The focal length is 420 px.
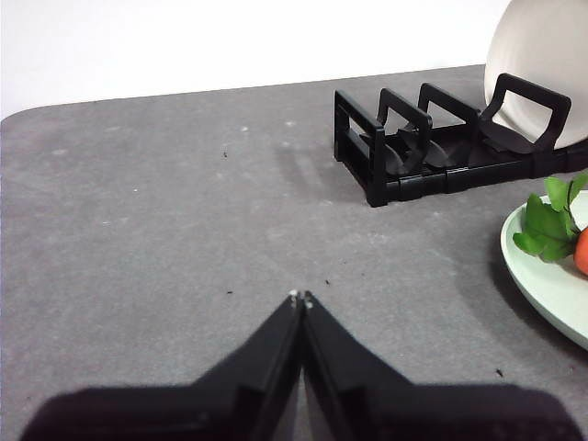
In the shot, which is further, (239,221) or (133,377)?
(239,221)

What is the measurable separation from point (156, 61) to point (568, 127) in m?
0.592

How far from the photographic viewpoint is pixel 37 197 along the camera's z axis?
42.9 centimetres

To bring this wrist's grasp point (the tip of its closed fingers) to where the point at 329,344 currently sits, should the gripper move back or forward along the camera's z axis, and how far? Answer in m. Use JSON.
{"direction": "back", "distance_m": 0.038}

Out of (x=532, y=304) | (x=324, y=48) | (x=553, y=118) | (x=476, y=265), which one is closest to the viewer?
(x=532, y=304)

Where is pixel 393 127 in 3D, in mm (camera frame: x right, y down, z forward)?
(123, -125, 554)

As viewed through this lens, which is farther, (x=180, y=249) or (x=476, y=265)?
(x=180, y=249)

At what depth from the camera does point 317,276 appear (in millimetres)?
316

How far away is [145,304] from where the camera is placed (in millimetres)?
297

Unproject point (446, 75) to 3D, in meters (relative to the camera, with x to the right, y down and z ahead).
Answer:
(0.259, -0.260, 0.749)

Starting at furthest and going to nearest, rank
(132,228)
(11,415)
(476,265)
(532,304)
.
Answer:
(132,228)
(476,265)
(532,304)
(11,415)

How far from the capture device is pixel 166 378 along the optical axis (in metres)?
0.247

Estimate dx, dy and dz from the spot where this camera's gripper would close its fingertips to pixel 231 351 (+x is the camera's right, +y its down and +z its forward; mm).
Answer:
(-43, 54, 128)

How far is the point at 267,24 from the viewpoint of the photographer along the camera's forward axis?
2.266ft

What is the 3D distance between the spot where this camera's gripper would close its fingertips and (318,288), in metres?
0.175

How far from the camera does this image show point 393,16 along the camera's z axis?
730 millimetres

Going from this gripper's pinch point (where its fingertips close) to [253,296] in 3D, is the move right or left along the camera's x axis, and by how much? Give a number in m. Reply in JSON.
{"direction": "left", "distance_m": 0.034}

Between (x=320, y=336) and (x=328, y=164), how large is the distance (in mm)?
384

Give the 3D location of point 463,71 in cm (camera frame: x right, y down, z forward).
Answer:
(29.7, -27.4, 76.6)

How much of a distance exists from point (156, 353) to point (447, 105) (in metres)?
0.352

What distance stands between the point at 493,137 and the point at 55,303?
0.459 meters

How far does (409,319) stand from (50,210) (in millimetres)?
349

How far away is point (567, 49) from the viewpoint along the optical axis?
439 millimetres

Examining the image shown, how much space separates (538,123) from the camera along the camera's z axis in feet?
1.496

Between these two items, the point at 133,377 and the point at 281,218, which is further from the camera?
the point at 281,218

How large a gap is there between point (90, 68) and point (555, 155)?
0.665 m

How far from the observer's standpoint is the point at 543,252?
12.32 inches
